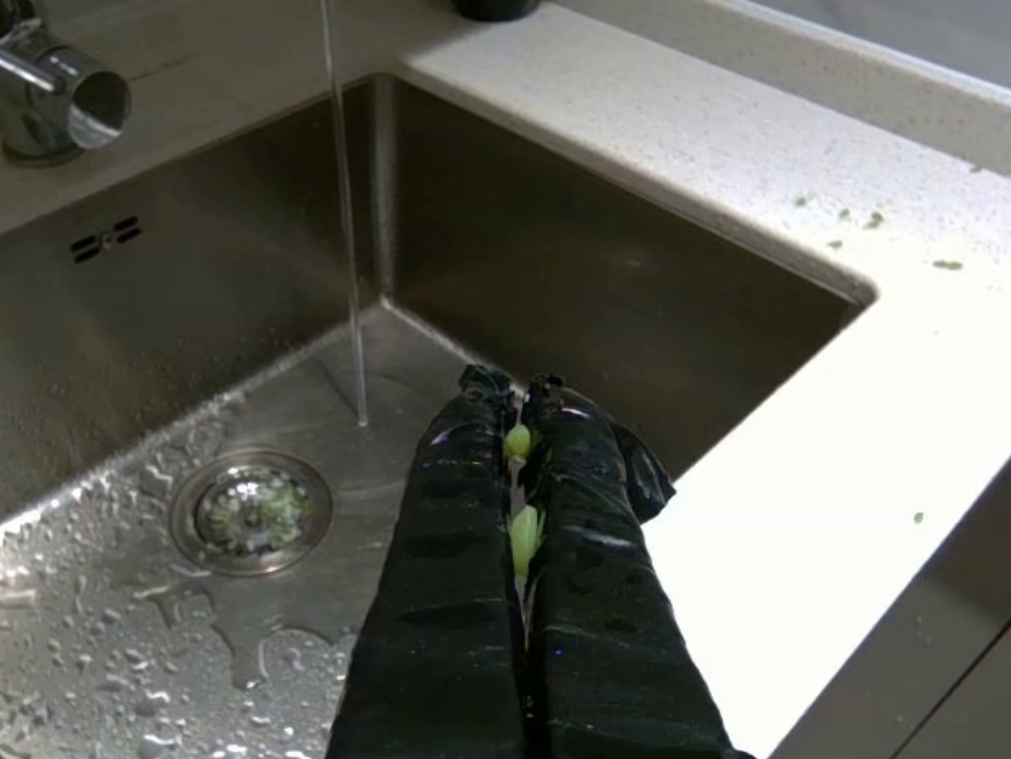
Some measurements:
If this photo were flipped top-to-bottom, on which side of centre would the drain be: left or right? left
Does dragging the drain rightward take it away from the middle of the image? no
